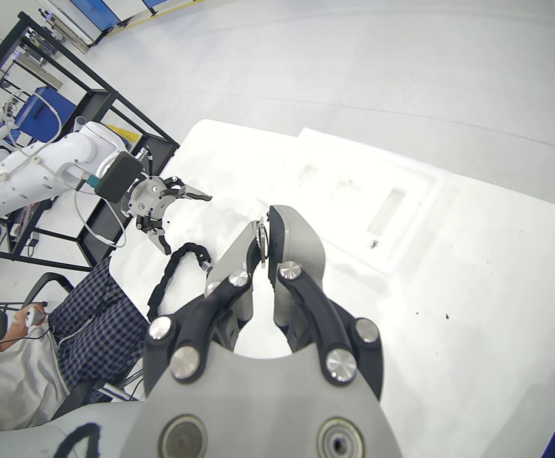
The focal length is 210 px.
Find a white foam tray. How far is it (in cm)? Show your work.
Location: (367, 199)
Opposite edges: (295, 154), (421, 226)
Span in pixels = sqrt((421 - 295)^2 + (226 - 154)^2) = 145 px
Physical span: about 28.3 cm
Depth = focal length * physical span / span in pixels = 210 * 28.3 / 145 = 41.0 cm
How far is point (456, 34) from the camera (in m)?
1.07
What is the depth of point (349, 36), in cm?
139.9
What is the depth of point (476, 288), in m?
0.30
